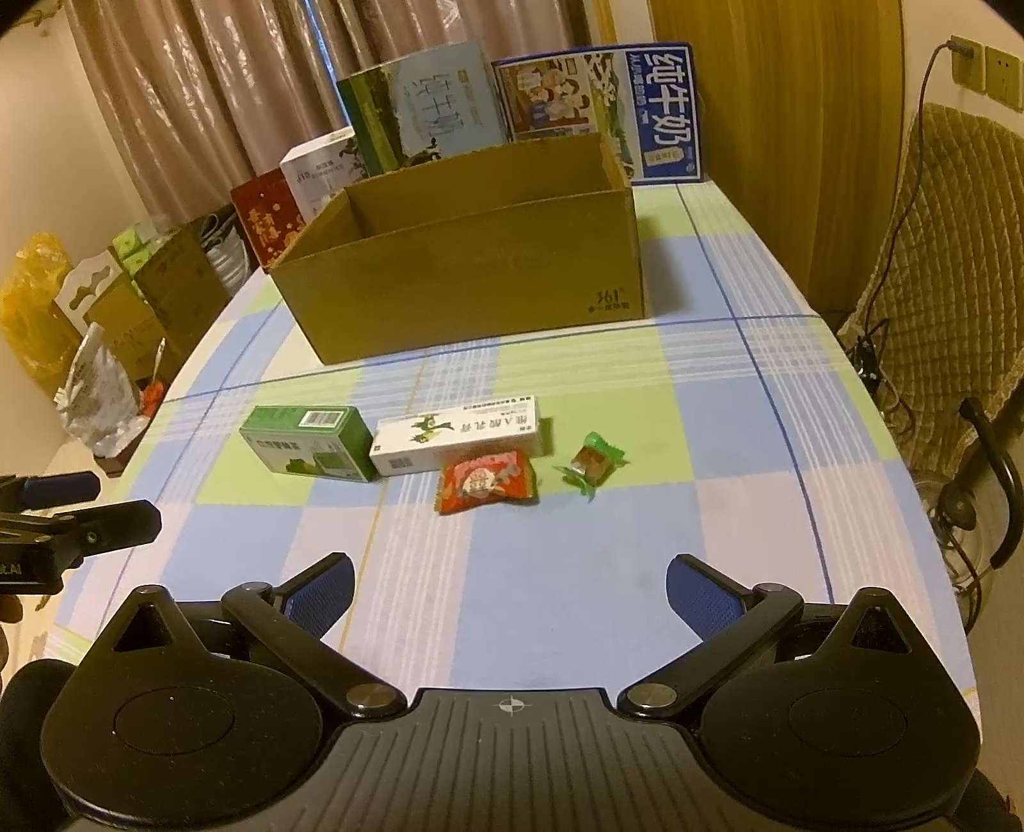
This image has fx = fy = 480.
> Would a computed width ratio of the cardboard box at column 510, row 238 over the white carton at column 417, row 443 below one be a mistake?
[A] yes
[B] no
A
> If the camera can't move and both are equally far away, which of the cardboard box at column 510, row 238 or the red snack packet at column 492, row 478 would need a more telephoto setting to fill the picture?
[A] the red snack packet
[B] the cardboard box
A
